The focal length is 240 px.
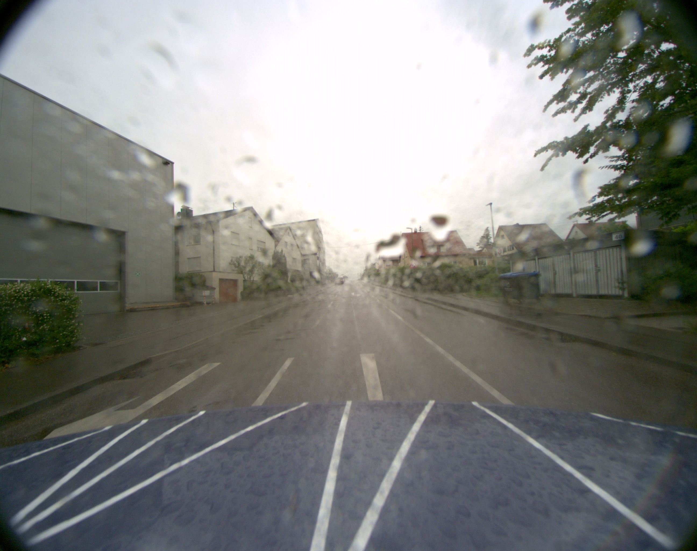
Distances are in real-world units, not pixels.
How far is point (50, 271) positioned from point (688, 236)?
1078 inches

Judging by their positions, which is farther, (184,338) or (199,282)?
(199,282)

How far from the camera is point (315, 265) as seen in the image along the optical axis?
57497 mm

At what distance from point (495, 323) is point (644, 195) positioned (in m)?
4.63

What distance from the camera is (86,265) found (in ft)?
44.9

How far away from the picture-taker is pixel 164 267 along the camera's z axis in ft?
57.1

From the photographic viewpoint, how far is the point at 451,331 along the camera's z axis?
7117mm

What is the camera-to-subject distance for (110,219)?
14489 mm

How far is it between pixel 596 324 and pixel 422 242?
4011 centimetres

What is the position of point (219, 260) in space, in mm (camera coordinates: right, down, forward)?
(-13163, -1751, 24617)

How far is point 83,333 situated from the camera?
19.1ft

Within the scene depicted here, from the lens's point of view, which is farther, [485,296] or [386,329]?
[485,296]

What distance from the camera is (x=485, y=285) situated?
15317 mm

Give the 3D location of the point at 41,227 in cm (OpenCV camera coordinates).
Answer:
(-1524, -250, 1208)

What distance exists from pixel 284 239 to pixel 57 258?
3364cm

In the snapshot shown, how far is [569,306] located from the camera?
353 inches

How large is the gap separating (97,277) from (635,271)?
24.6m

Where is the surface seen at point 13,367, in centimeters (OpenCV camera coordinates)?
(-651, 172, 473)

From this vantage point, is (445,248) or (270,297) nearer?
(270,297)

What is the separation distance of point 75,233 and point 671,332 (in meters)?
23.8

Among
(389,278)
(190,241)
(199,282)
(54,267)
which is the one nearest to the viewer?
(54,267)

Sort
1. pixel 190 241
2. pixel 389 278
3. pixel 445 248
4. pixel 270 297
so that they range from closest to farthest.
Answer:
pixel 270 297 → pixel 190 241 → pixel 389 278 → pixel 445 248

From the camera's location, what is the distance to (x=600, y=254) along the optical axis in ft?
28.6
